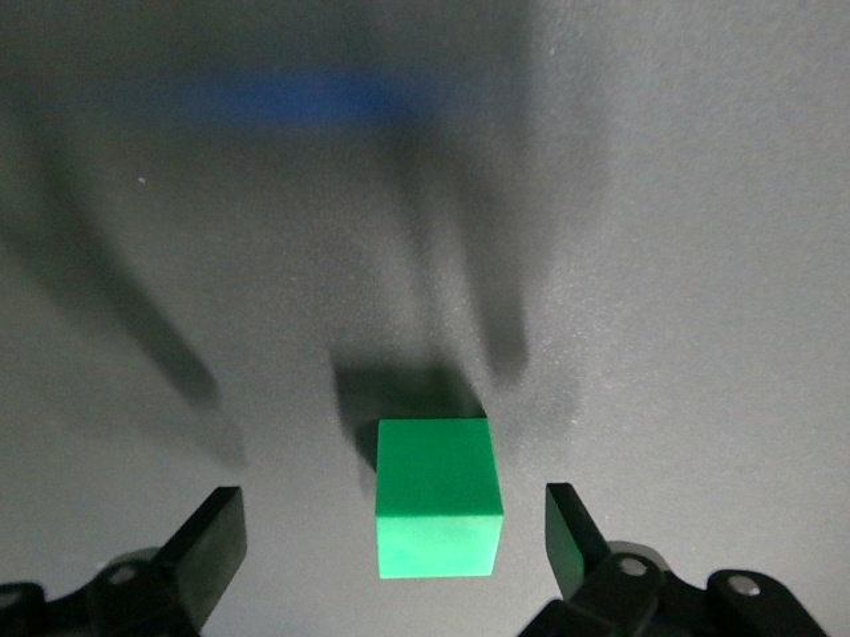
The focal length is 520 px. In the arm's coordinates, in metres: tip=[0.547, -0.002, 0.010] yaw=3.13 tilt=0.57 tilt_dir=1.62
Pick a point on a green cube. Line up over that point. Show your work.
Green cube: at (438, 503)
Spot straight below the gripper: (396, 518)
Gap right in the picture ≈ 0.013 m
Gap up in the picture ≈ 0.024 m
Picture right, in the arm's axes = (cos(yaw), sin(yaw)) = (cos(3.13), sin(3.13)) = (-1.000, 0.012)
Picture up, in the arm's axes = (-sin(yaw), cos(yaw)) = (-0.012, -1.000)
Move = gap right × picture right + gap up × picture up = 0.013 × (-1.000, 0.012) + 0.024 × (-0.012, -1.000) = (-0.013, -0.024) m
Target = tip + move = (0.547, -0.002) + (-0.013, -0.024) = (0.534, -0.026) m
Length of the move = √((-0.013)² + (-0.024)²) = 0.027 m
Already lined up (within 0.02 m)? 0.027 ≥ 0.02, so no
